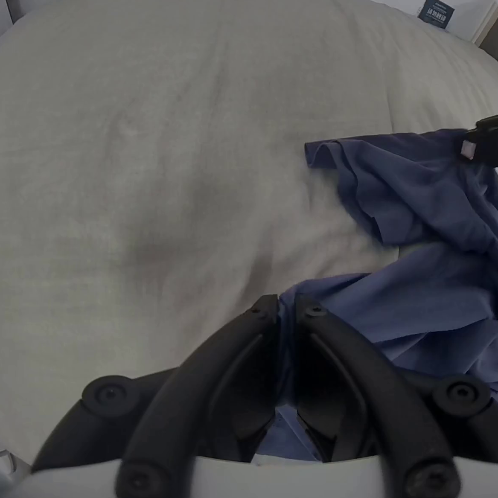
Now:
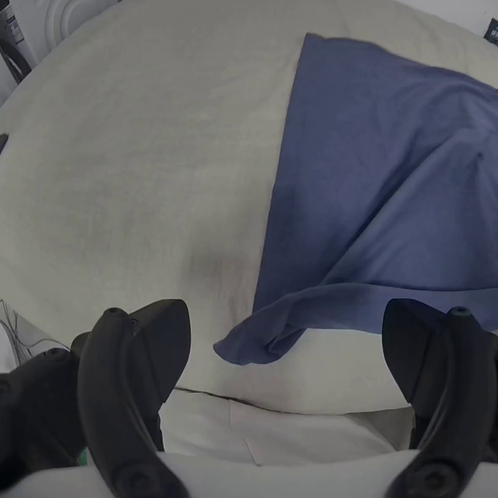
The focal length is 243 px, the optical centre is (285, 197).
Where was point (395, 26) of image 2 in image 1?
[298, 16]
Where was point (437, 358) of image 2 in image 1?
on the gripper
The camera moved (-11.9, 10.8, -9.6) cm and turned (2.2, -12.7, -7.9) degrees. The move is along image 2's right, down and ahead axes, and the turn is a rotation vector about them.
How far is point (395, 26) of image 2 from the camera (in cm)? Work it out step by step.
Same point in image 1: (298, 16)
Lens distortion: too large to triangulate
Depth by eye ≈ 47.4 cm
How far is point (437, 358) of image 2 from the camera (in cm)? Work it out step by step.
Same point in image 1: it moves with the camera, so can't triangulate
Depth by eye ≈ 5.3 cm
